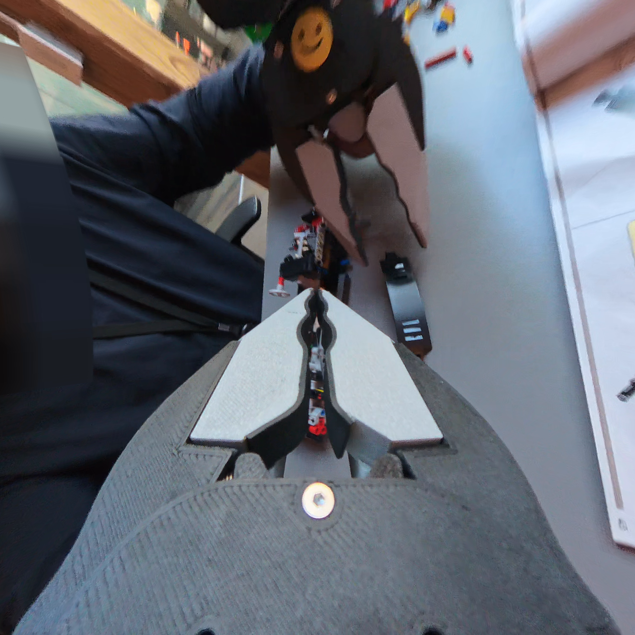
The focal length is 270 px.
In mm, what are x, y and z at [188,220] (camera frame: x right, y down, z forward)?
(-202, -152, 416)

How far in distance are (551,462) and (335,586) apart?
162 millimetres

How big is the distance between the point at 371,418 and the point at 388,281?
0.171 metres

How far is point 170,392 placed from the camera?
330 mm

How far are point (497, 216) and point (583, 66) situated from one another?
0.300 feet

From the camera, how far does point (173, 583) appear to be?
0.040 m

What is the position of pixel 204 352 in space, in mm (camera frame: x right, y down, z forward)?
(-154, 48, 365)

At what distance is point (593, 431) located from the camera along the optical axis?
0.427ft

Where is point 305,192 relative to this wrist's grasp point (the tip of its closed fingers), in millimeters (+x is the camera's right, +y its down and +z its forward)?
(-8, -80, 49)

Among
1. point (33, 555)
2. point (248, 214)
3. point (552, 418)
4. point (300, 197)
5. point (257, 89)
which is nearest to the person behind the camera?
point (552, 418)

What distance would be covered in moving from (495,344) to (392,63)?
0.588 feet

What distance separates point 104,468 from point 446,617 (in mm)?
384

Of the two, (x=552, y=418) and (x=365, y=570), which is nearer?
(x=365, y=570)

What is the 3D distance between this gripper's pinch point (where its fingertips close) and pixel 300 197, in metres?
0.287

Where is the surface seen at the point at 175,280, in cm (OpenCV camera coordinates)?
(-19.8, -5.2, 37.0)

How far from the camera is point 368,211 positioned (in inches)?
10.99

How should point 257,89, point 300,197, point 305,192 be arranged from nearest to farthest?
point 305,192 → point 257,89 → point 300,197

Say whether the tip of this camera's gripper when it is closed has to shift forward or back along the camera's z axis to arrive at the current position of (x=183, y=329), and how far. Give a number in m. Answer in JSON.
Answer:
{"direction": "forward", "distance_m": 0.201}

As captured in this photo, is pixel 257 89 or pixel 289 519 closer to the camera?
pixel 289 519

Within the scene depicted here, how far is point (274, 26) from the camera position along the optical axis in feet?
0.523

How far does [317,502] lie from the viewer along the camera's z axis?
0.052m

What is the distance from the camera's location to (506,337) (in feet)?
0.549

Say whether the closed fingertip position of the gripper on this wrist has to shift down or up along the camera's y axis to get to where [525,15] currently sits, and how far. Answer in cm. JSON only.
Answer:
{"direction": "up", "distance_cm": 16.8}

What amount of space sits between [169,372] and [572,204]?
399 millimetres

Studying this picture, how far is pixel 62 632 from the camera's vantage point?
36mm

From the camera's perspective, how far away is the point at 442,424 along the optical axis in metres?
0.068
